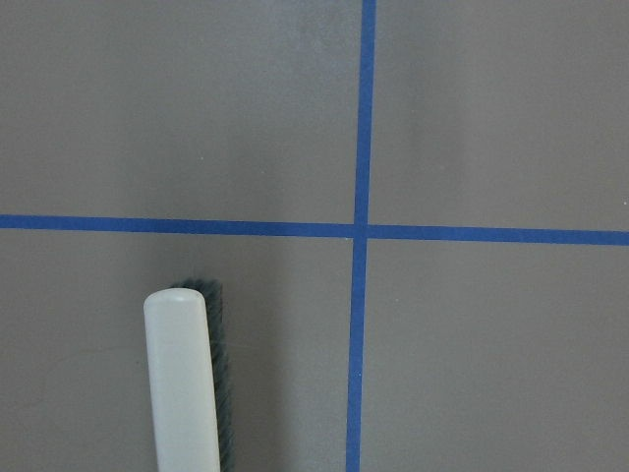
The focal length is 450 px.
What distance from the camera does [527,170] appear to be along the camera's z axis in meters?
0.320

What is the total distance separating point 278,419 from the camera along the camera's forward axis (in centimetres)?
32.8

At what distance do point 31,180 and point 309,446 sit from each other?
279mm

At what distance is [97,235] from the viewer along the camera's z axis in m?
0.330

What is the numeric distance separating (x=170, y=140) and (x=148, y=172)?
0.092 ft

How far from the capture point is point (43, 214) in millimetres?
331

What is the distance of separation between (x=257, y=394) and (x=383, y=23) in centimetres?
28.0

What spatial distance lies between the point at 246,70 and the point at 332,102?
6.6 centimetres

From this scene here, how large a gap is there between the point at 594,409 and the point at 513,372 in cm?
6.3

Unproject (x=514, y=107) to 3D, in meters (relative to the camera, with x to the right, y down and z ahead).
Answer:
(0.140, -0.089, 0.320)

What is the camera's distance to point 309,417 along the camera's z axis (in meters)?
0.327

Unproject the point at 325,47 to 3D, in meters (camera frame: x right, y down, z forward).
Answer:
(0.007, -0.133, 0.323)

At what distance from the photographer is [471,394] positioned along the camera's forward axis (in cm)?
32.4

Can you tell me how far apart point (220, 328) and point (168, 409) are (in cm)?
6.5

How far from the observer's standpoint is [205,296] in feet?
1.079

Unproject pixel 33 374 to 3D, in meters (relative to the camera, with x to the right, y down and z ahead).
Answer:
(-0.207, 0.103, 0.333)

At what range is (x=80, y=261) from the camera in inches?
13.02

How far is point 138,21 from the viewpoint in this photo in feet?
1.071
